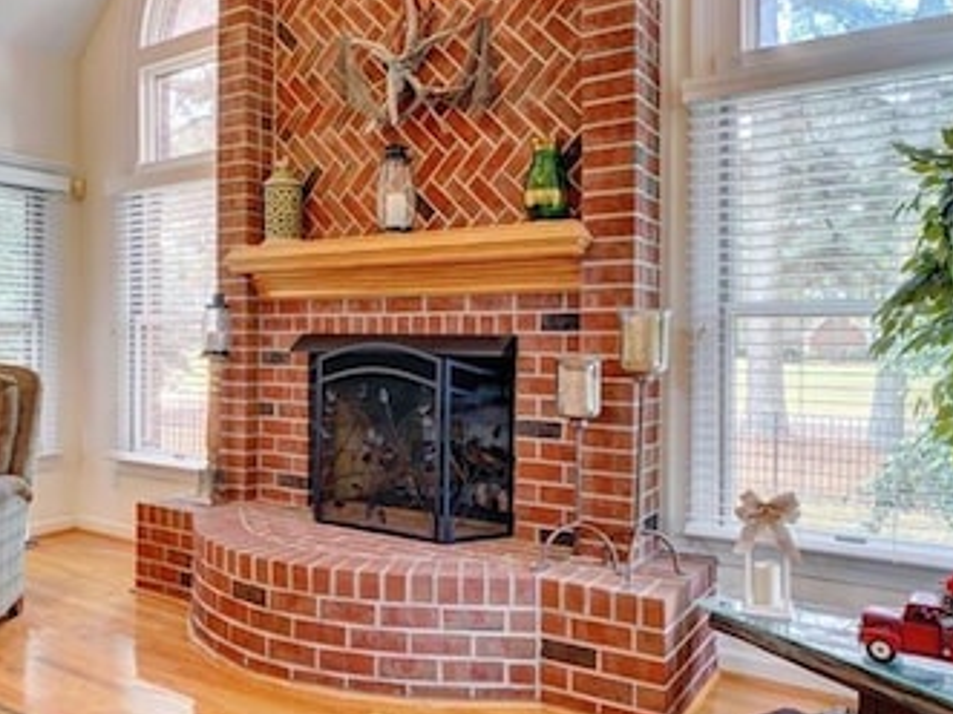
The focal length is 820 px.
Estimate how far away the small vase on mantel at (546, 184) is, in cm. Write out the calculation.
Edges: (543, 140), (548, 219)
True size: about 28.8 cm
Apparent size = sqrt((548 - 543)^2 + (219 - 140)^2) = 79 px
Distance from the camera = focal length * true size / apparent size = 820 * 28.8 / 79 = 298.9 cm
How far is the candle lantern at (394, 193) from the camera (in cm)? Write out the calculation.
Edges: (396, 143), (396, 232)
True size: about 36.4 cm
Apparent size = 232 - 143 = 89 px
Distance from the camera = focal length * true size / apparent size = 820 * 36.4 / 89 = 335.4 cm
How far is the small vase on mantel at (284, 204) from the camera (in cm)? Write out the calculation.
Edges: (284, 158), (284, 241)
True size: about 37.2 cm
Apparent size = 241 - 158 = 83 px
Distance from the camera = focal length * true size / apparent size = 820 * 37.2 / 83 = 367.5 cm
